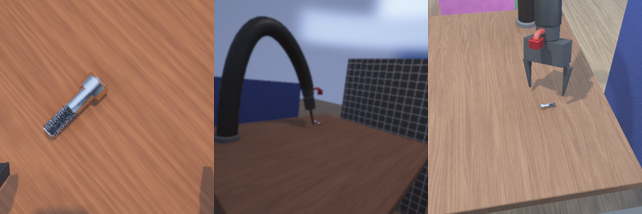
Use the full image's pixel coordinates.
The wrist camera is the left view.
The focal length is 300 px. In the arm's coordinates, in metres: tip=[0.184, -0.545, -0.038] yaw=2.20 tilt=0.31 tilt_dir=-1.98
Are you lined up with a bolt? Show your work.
Bolt: pixel (76, 103)
Going straight down, the gripper lands at: (118, 161)
Error right in the picture ≈ -0.023 m
Error up in the picture ≈ 0.034 m
Picture right, in the arm's axes = (cos(yaw), sin(yaw)) = (cos(2.20), sin(2.20)) = (-0.589, 0.808)
Picture up, in the arm's axes = (-sin(yaw), cos(yaw)) = (-0.808, -0.589)
Move = error right × picture right + error up × picture up = -0.023 × (-0.589, 0.808) + 0.034 × (-0.808, -0.589) = (-0.014, -0.039) m
Target = tip + move = (0.184, -0.545) + (-0.014, -0.039) = (0.170, -0.584) m
Length of the move = √((-0.014)² + (-0.039)²) = 0.041 m
Lined up (within 0.02 m)? 0.041 ≥ 0.02, so no
